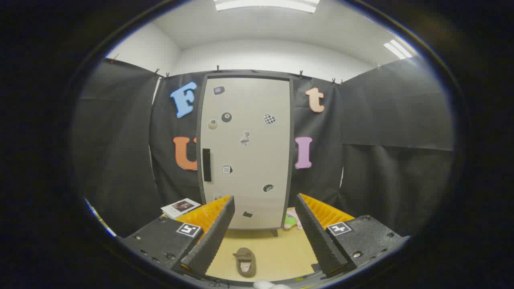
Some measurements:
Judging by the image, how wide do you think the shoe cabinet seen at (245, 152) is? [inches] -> 14.1
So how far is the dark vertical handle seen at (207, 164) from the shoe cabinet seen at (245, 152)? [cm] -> 16.6
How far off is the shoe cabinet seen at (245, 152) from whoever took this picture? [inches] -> 20.1
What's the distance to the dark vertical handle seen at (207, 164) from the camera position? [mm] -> 490
